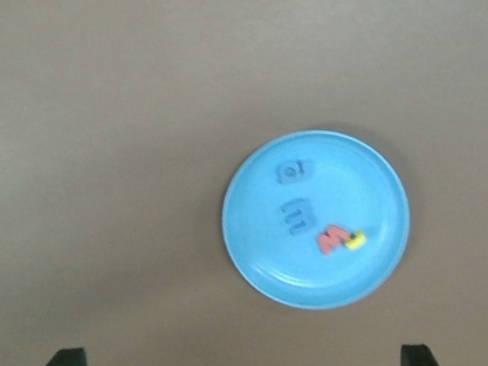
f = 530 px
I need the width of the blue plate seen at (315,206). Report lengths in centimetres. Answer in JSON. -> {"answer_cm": 19.9}
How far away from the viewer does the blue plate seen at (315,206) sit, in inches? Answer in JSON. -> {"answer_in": 23.0}
